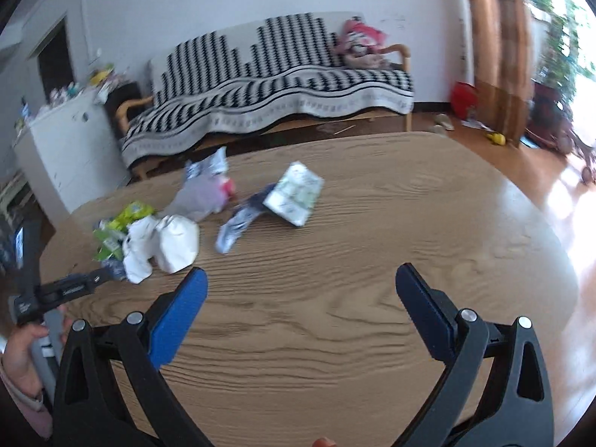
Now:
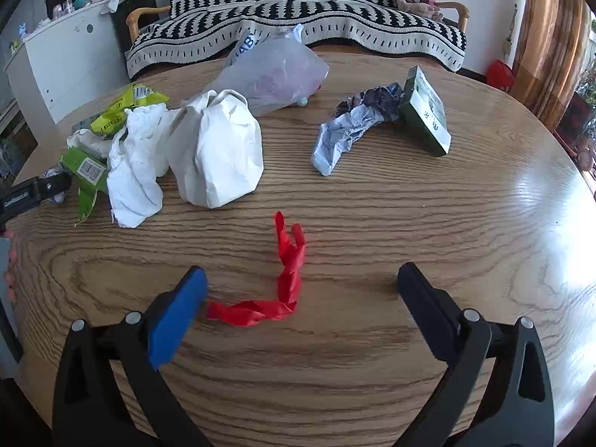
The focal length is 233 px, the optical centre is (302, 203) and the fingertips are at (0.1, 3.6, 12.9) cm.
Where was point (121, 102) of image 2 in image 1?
[124, 213]
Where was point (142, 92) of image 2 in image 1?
[136, 207]
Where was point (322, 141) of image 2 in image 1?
[222, 235]
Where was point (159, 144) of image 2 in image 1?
[147, 241]
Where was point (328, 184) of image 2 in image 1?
[225, 258]
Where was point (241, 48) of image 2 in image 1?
[190, 174]
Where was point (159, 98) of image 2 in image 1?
[146, 211]
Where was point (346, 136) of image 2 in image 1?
[234, 230]
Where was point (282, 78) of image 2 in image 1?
[202, 203]
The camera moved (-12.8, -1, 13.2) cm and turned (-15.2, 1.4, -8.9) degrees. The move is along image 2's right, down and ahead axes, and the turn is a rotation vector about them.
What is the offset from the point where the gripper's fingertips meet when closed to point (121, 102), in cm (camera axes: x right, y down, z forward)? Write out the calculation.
Match in image 1: (124, 213)
Lens distortion: too large to triangulate
Estimated depth ≈ 15.6 cm
Right of the camera ≈ -17.5 cm
Down from the camera ≈ -9.8 cm
Offset = (right, down, depth) − fingertips = (-17.5, -9.8, 15.6) − (0.1, 3.6, 12.9) = (-17.6, -13.4, 2.7) cm
Between the fingers? no
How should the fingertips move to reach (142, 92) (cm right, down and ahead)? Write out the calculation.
Match in image 1: (136, 207)
Lens distortion: too large to triangulate
Estimated depth ≈ 16.6 cm
Right of the camera ≈ -15.6 cm
Down from the camera ≈ -10.9 cm
Offset = (right, down, depth) − fingertips = (-15.6, -10.9, 16.6) − (0.1, 3.6, 12.9) = (-15.7, -14.5, 3.7) cm
Between the fingers? no
